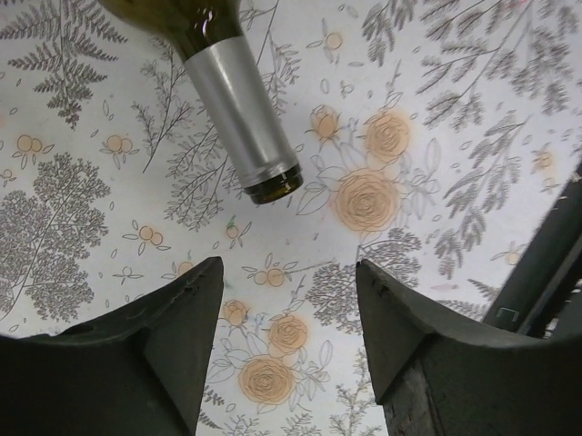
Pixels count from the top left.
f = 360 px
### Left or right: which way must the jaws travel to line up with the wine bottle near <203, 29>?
Left

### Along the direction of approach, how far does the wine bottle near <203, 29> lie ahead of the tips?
Around 6.3 centimeters

